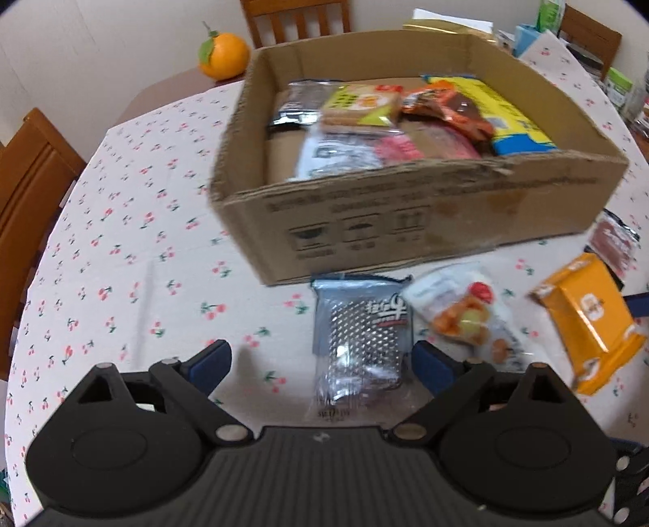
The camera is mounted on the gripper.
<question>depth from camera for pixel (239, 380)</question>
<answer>0.158 m</answer>
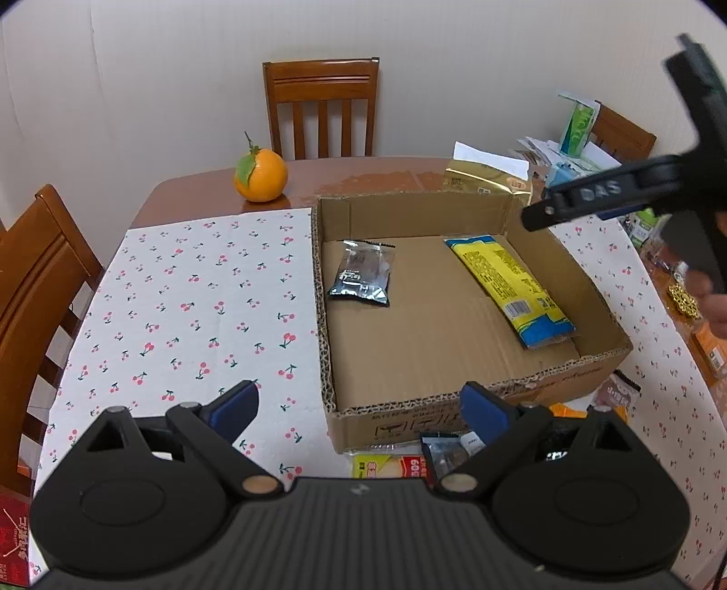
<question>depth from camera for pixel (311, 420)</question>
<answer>0.257 m</answer>
